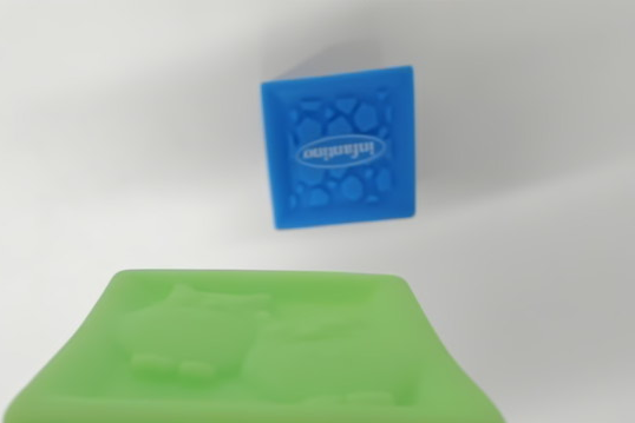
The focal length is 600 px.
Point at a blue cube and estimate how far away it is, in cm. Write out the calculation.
Pixel: (340, 130)
Opposite edges: (336, 75), (350, 222)
Span in the image = √((350 − 336)² + (222 − 75)²) = 148 px
Actual span ≈ 5.3 cm
Distance from the camera = focal length × actual span ÷ span in the image = 600 × 5.3 ÷ 148 = 21.5 cm
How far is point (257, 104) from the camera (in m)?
0.264
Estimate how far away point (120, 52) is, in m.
0.258
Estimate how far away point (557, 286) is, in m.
0.287
